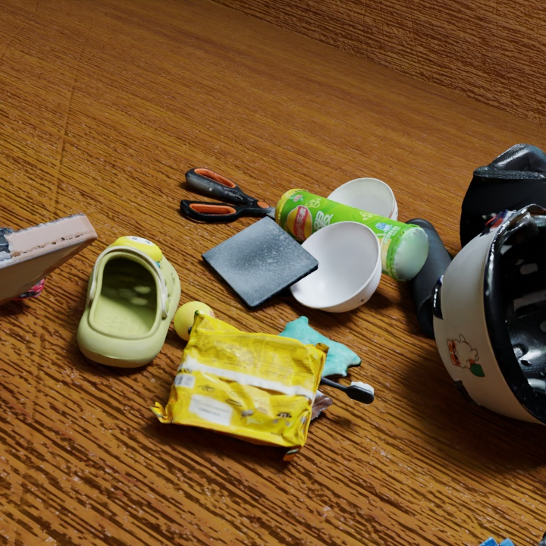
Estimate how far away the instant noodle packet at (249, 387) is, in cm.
58.9
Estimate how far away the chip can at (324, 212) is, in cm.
90.4
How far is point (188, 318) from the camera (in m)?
0.661
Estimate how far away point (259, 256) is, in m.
0.808
